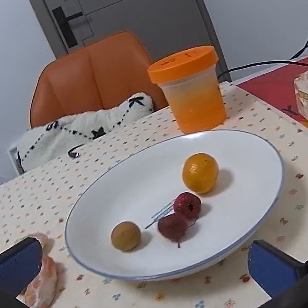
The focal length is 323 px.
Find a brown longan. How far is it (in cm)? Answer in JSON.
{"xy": [126, 235], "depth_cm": 28.2}
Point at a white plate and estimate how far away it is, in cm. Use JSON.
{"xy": [247, 155], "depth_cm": 31.1}
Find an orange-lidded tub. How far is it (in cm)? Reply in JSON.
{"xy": [190, 90], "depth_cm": 43.6}
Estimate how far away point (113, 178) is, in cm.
36.8
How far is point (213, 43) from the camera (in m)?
1.797
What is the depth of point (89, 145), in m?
0.606
